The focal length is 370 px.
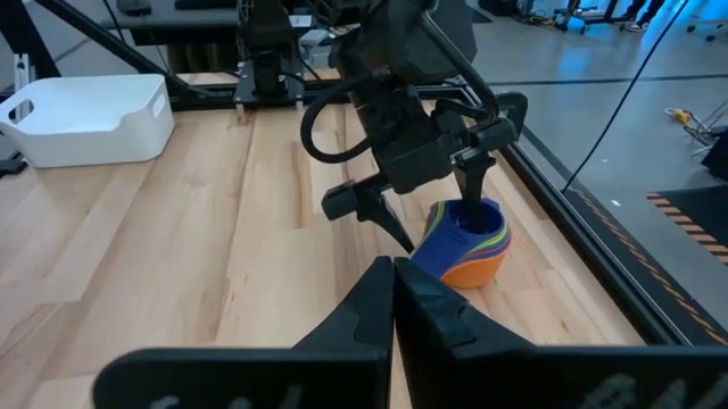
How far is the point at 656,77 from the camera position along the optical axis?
3036 millimetres

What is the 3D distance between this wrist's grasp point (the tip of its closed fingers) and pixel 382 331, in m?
0.05

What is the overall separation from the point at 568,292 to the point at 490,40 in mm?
3993

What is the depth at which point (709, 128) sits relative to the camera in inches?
92.11

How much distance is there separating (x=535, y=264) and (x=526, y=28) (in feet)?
14.68

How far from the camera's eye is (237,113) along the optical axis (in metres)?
0.66

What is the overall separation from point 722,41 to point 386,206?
5.21m

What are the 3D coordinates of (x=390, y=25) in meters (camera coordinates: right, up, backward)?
(0.019, 0.117, -0.237)

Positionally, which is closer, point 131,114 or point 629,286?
point 629,286

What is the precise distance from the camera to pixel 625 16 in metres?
4.09

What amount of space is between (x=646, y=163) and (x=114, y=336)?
2573 mm

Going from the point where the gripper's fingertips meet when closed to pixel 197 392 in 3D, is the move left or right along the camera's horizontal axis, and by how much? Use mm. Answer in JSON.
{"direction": "left", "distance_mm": 26}

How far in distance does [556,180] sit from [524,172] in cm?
163.8

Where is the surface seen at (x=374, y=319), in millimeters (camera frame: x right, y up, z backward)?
(3, -21, -67)

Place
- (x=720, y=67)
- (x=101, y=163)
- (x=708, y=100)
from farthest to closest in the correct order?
(x=720, y=67) → (x=708, y=100) → (x=101, y=163)

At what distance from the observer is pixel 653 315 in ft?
1.10

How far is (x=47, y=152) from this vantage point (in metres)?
0.51

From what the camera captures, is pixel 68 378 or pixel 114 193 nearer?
pixel 68 378

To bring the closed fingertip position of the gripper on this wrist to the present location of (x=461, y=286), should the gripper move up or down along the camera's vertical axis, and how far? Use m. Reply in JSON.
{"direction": "down", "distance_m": 0.062}

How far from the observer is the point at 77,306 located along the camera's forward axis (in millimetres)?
352

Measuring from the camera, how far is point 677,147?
7.246 ft

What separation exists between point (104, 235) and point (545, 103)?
288.0 centimetres

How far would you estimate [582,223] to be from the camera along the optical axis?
1.402ft

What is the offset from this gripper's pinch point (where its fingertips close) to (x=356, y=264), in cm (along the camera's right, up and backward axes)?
(-1.5, -4.3, -29.0)

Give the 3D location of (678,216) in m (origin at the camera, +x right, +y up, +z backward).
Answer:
(1.499, -0.043, -1.723)

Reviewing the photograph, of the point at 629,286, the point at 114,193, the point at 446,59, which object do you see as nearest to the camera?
the point at 446,59

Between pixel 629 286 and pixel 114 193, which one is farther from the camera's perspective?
pixel 114 193
